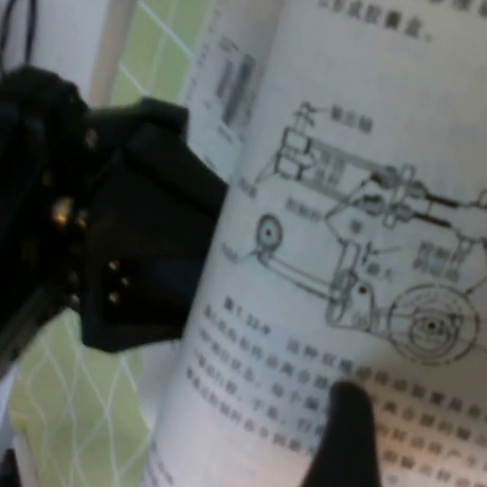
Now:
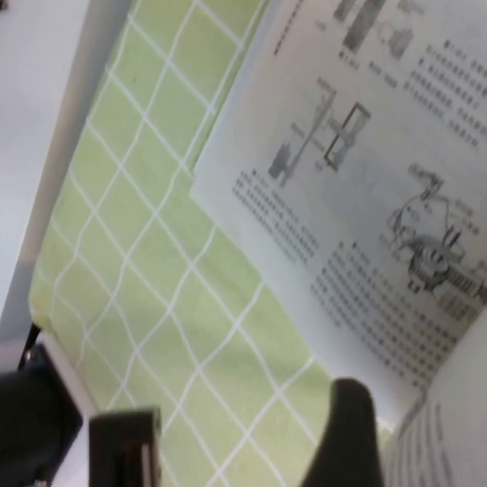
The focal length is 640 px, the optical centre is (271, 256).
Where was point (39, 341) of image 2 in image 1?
[12, 447]
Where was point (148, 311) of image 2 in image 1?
[90, 413]
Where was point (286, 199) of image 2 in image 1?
hidden
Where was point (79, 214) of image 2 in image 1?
hidden
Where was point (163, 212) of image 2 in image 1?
hidden
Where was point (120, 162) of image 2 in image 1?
hidden
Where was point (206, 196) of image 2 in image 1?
hidden
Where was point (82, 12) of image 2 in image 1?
hidden
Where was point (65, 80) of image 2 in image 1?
hidden
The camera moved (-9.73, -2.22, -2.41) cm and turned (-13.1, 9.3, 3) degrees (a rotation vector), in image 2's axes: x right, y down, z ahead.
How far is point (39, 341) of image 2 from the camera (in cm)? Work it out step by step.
Same point in image 1: (12, 447)
Lens distortion: small
With the camera's turn undone = (12, 447) rotated by (13.1, -9.3, -3) degrees = (-96, 320)
Shift in x = -96 - 39 = -135 px
Pixels from centre = -96 - 271 = -367 px
Depth = (focal length · move right - pixels from centre · move ahead) / shift = (640 · (-9.73) - (-367) · (-2.41)) / (-135) = (-6227.2 - 884.47) / (-135) = -7111.67 / (-135) = 52.7 cm
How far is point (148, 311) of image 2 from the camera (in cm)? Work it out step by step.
Same point in image 1: (90, 413)
Lens distortion: small
With the camera's turn undone = (90, 413) rotated by (13.1, -9.3, -3) degrees = (-16, 280)
Shift in x = -16 - 148 = -164 px
Pixels from centre = -16 - 271 = -287 px
Depth = (focal length · move right - pixels from centre · move ahead) / shift = (640 · (-9.73) - (-287) · (-2.41)) / (-164) = (-6227.2 - 691.67) / (-164) = -6918.87 / (-164) = 42.2 cm
